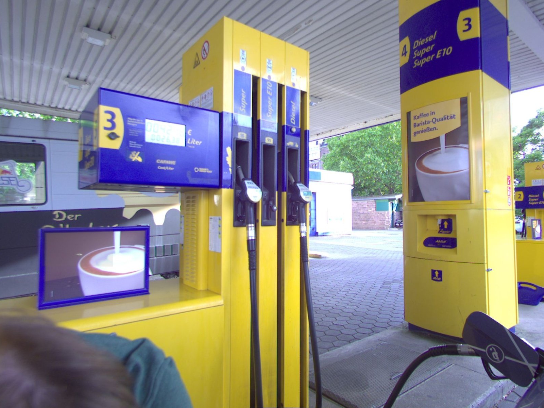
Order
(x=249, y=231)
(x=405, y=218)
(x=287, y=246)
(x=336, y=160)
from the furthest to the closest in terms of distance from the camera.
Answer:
(x=336, y=160)
(x=249, y=231)
(x=287, y=246)
(x=405, y=218)

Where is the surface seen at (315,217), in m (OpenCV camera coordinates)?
(3.04, 0.90, 23.44)

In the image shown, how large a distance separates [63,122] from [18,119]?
1.60 feet

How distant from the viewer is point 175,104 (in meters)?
1.31

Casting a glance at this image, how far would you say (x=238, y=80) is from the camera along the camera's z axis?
1.71 metres

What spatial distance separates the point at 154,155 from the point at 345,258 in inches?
392

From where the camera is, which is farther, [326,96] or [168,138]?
[326,96]

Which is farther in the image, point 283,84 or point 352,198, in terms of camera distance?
point 352,198

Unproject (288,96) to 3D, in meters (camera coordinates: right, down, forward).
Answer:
(0.10, -0.59, 1.93)

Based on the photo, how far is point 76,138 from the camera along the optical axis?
4.73 metres

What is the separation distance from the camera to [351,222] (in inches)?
1002

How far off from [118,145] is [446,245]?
1823 centimetres

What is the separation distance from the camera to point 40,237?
4.43m

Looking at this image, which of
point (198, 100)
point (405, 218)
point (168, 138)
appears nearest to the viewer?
point (198, 100)

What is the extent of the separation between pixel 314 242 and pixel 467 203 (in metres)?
15.1

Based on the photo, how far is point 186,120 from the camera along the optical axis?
141 cm

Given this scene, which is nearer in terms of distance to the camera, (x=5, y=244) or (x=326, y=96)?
(x=326, y=96)

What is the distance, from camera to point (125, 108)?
1385 millimetres

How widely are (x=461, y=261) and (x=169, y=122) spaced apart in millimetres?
11655

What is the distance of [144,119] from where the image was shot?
4.82 feet

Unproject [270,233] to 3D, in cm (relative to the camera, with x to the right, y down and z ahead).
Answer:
(-4, 88, 1054)

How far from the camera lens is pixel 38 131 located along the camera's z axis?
4.54 m

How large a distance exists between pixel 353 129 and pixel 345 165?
976 inches
